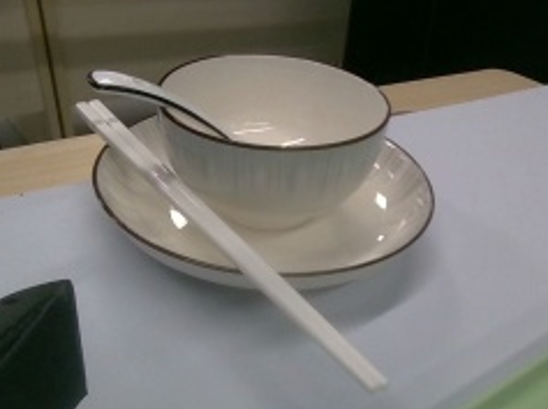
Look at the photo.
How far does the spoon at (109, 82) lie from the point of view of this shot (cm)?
around 20.7cm
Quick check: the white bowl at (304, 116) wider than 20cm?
no
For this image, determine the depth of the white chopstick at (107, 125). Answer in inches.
around 11.1in
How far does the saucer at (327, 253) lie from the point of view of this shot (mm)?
around 263mm
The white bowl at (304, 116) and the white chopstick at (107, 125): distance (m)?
around 0.111m
